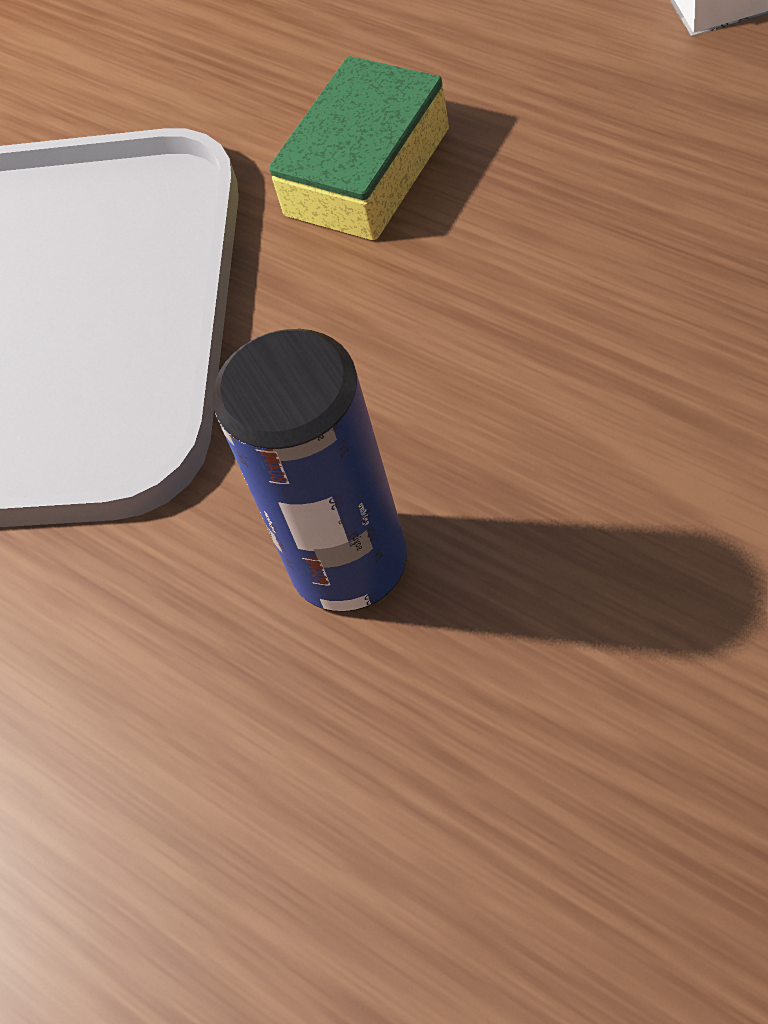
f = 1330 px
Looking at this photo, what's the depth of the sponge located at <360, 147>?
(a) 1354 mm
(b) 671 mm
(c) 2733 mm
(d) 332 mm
(b) 671 mm
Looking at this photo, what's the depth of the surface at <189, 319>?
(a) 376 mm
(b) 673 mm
(b) 673 mm
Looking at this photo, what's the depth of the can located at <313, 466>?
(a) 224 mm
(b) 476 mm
(b) 476 mm
